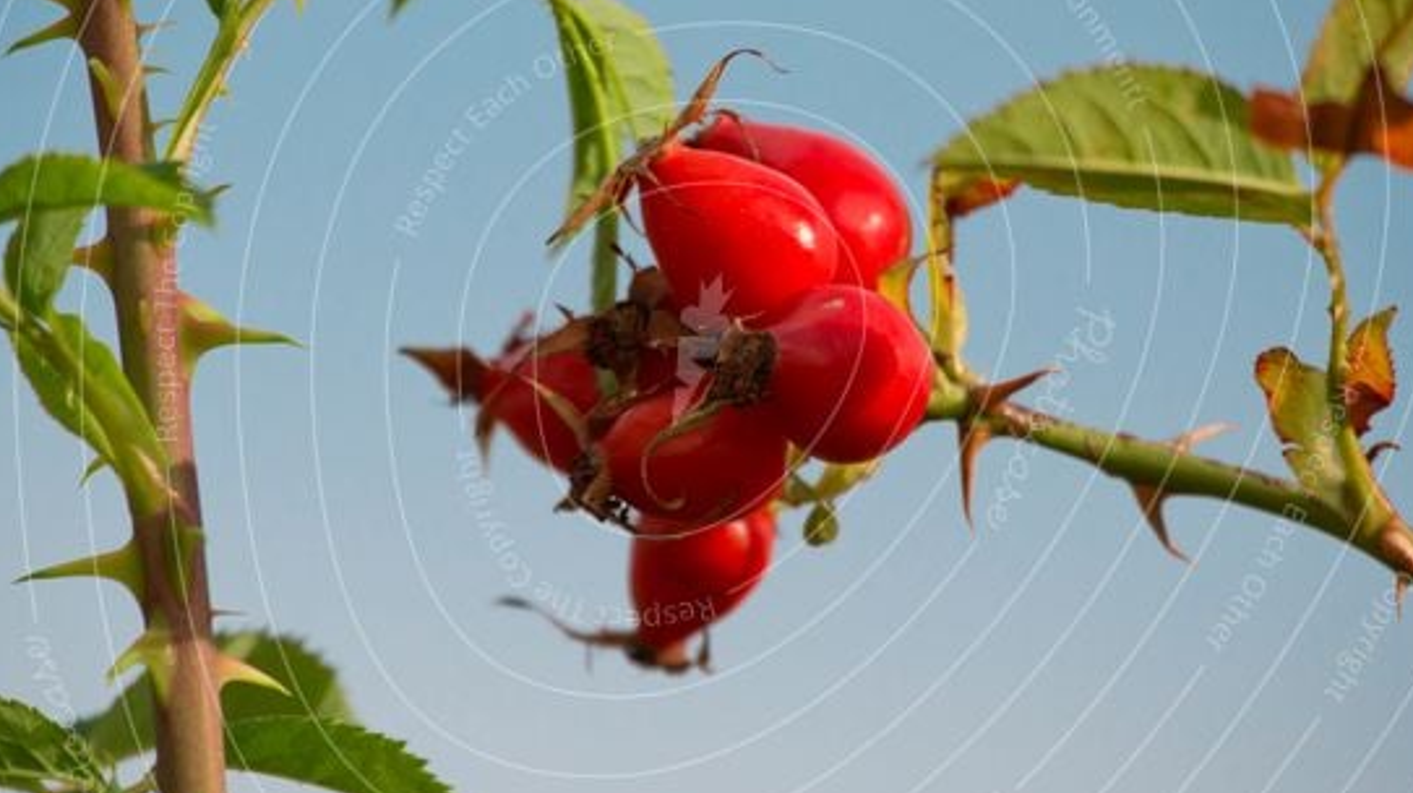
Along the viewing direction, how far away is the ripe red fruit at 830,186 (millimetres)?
285 millimetres.
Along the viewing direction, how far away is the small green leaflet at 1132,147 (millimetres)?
291 millimetres.
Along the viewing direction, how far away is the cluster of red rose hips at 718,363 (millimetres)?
273 millimetres.
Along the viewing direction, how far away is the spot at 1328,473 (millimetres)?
289 millimetres.
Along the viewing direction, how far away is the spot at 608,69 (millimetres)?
311 millimetres.
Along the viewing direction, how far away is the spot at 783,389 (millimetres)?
270 millimetres.
